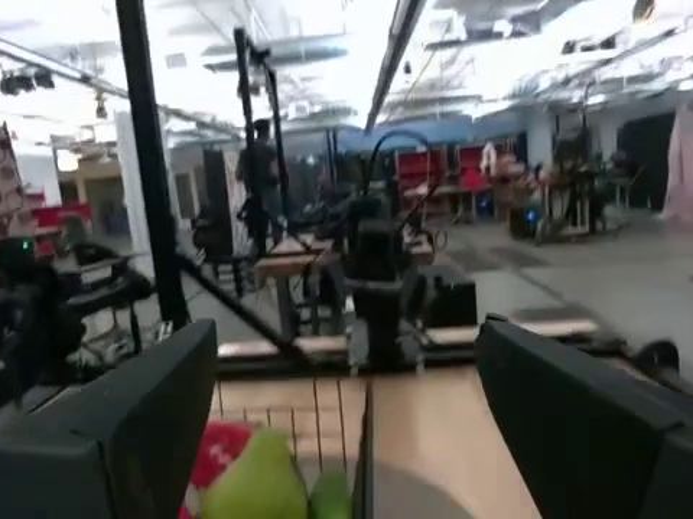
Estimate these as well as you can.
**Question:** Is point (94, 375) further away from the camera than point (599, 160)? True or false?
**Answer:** false

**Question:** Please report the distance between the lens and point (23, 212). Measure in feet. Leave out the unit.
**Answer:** 11.4

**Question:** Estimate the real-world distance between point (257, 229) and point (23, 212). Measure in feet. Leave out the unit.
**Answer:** 6.6

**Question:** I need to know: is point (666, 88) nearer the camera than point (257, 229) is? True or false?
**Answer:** false

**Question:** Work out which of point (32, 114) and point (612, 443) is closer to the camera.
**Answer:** point (612, 443)

